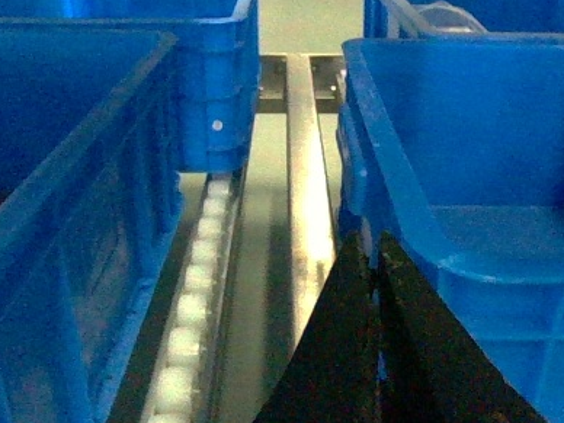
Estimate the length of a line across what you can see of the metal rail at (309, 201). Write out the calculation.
True span ~ 3.7 cm
Edges: (290, 202), (328, 201)
Span in pixels = sqrt((328 - 290)**2 + (202 - 201)**2) = 38 px
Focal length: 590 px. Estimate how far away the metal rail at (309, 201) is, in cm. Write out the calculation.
Depth = focal length * true span / span in pixels = 590 * 3.7 / 38 = 57.4 cm
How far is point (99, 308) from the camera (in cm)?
33.2
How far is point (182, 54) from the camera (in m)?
0.552
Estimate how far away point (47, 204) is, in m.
0.246
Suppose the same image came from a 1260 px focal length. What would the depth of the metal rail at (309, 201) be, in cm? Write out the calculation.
Depth = focal length * true span / span in pixels = 1260 * 3.7 / 38 = 122.7 cm
